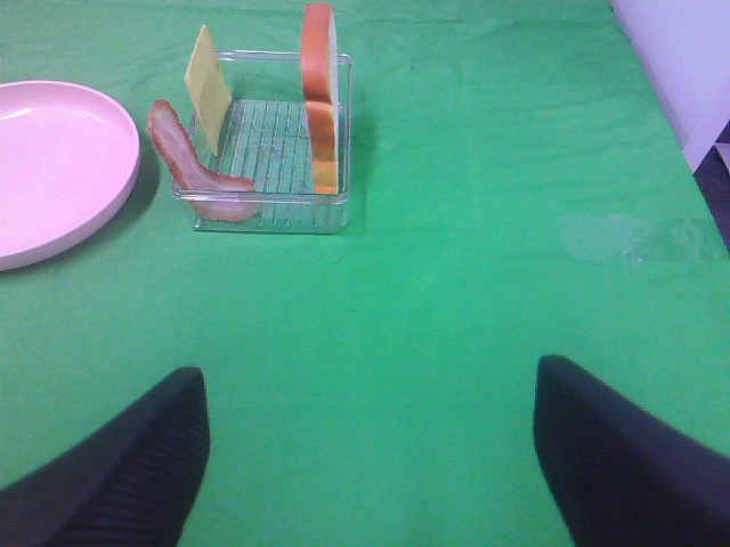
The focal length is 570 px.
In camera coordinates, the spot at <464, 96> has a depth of 57.8 cm.
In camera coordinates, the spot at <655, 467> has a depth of 7.7 cm.
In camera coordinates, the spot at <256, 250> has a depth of 44.7 cm.
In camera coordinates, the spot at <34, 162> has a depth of 48.2 cm.
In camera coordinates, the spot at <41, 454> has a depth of 34.5 cm.
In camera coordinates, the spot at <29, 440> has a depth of 34.9 cm.
